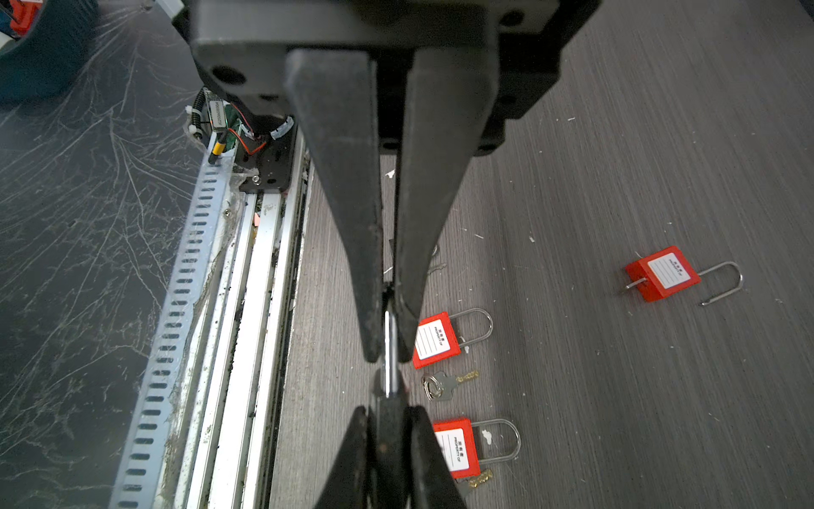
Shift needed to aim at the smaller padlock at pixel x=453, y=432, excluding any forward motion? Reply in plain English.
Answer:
Needs 0.057 m right and 0.145 m down to point at the smaller padlock at pixel x=453, y=432.
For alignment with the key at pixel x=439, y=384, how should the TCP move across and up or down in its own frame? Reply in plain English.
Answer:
To line the gripper up with the key at pixel x=439, y=384 in its own frame, it should move 0.050 m right and 0.136 m down.
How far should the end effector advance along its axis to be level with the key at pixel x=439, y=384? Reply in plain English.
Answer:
Around 0.129 m to go.
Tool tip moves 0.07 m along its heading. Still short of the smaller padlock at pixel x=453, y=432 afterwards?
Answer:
Yes
